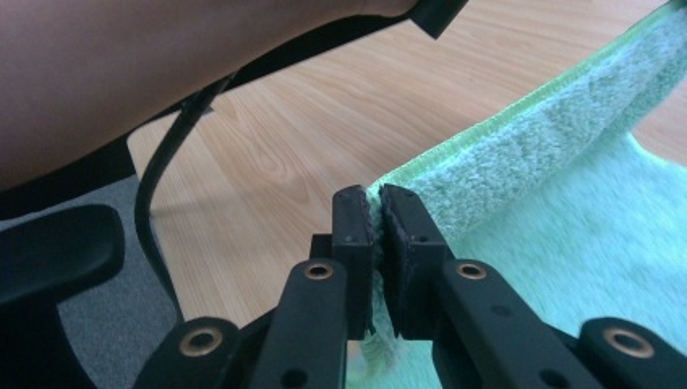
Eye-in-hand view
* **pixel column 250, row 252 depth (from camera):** 22.4 cm
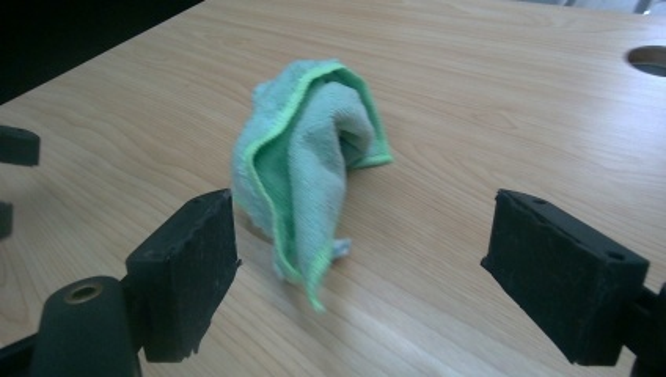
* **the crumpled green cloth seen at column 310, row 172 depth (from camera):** 15.9 cm
